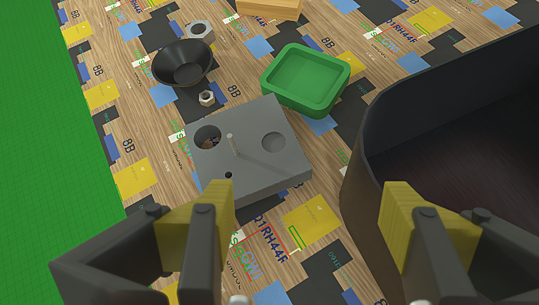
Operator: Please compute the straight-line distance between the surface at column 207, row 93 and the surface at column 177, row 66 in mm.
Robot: 77 millimetres
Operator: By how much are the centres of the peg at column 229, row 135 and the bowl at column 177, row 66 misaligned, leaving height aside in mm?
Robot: 171 millimetres
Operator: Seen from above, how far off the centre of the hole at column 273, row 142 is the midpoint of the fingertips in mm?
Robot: 137 millimetres
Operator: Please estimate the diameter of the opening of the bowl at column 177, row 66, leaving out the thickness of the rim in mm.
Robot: 80 millimetres
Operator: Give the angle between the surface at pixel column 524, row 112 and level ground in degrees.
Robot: 0°
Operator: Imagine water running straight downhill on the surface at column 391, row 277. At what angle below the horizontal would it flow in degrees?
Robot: 90°
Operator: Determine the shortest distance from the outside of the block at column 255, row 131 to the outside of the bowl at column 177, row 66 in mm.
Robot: 62 millimetres
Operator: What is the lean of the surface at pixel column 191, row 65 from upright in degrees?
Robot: 89°
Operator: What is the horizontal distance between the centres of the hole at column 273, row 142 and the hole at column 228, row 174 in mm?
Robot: 63 millimetres
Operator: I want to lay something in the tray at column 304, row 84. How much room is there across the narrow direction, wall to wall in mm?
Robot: 70 millimetres
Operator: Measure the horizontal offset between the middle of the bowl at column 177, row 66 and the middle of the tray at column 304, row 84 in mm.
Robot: 170 millimetres
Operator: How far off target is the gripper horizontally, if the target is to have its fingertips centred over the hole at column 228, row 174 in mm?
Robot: 123 millimetres
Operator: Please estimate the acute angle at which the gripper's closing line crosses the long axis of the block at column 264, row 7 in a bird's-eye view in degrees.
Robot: 15°
